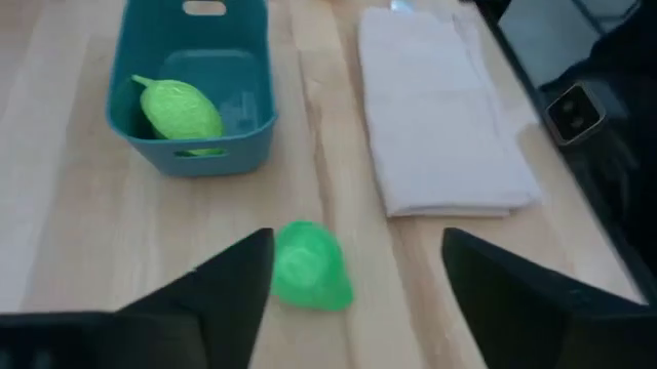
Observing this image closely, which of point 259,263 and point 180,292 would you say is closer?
point 180,292

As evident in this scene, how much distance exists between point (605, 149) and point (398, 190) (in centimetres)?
18.7

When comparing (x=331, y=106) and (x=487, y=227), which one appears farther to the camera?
(x=331, y=106)

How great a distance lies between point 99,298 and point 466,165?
0.27 m

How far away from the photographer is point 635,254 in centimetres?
26.6

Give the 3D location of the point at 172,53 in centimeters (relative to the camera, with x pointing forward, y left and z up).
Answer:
(29.6, 14.2, 12.1)

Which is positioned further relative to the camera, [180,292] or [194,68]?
[194,68]

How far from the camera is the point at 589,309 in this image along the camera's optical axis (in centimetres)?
5.8

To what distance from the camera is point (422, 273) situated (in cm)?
23.5

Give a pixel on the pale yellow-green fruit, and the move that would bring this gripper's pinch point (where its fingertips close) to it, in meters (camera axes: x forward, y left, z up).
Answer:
(177,109), offset (0.106, 0.110, 0.071)

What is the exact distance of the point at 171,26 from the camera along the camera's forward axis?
10.94 inches

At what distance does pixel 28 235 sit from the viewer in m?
0.21

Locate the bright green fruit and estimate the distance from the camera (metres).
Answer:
(307, 263), 0.183 metres

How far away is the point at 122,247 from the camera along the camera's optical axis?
21.7 cm

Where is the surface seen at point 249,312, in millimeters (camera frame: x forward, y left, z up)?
(84, 21, -32)

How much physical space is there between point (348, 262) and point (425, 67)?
211mm

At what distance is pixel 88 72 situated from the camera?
0.933ft

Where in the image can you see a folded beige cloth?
(441, 113)

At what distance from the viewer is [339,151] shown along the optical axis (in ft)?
0.91

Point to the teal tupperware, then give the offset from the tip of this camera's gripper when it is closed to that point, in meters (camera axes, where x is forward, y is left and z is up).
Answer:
(231, 152), offset (0.103, 0.074, 0.042)

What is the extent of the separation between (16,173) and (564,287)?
0.32 metres
